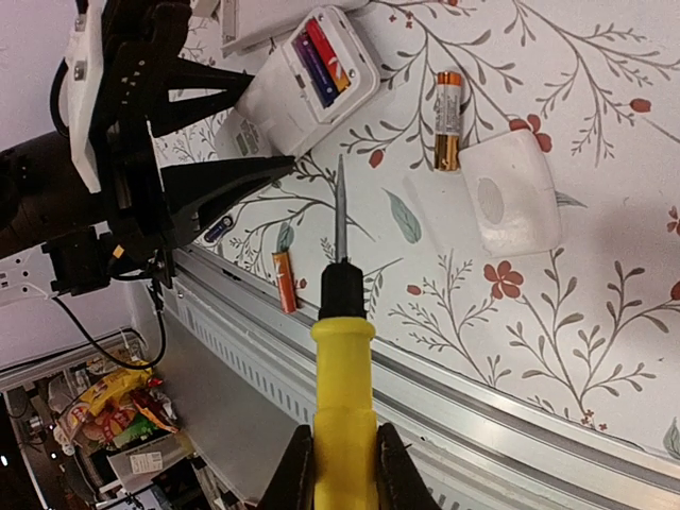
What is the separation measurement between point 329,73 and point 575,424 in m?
0.205

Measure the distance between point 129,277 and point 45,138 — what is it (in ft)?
1.250

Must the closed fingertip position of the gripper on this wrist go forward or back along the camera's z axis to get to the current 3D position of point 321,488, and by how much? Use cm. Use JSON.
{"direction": "back", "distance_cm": 3.0}

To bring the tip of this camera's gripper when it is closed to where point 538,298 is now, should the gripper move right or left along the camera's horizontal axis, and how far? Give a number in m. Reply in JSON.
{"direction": "right", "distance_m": 0.083}

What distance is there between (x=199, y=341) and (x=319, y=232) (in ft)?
0.905

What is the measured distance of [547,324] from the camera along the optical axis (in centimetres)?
13.9

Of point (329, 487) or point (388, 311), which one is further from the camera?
point (388, 311)

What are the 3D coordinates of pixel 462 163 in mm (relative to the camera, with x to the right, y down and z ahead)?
(52, -39, 147)

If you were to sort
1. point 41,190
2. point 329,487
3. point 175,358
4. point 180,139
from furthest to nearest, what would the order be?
point 175,358 → point 180,139 → point 41,190 → point 329,487

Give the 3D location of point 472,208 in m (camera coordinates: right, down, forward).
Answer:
(0.057, -0.019, 0.152)

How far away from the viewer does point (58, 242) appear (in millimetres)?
347

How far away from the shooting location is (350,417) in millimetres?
85

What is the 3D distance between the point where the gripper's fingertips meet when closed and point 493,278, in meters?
0.098

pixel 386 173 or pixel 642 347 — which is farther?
pixel 386 173

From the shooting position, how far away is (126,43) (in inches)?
3.23

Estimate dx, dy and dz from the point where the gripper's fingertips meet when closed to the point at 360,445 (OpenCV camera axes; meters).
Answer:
(0.003, -0.007, -0.015)

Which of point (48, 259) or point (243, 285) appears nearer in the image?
point (243, 285)

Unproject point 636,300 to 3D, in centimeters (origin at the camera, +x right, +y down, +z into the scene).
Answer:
(11.6, 1.8, 10.9)

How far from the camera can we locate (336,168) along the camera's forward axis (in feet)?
0.655

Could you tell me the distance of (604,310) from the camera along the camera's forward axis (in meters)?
0.120

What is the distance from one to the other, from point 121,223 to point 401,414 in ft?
0.627

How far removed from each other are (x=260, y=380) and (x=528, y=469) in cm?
24.4

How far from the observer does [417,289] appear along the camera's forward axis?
0.183 meters

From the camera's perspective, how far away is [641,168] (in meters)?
0.099

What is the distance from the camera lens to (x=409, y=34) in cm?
14.8

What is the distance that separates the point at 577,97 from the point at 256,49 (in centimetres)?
20.3

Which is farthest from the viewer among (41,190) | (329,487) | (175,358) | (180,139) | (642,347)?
(175,358)
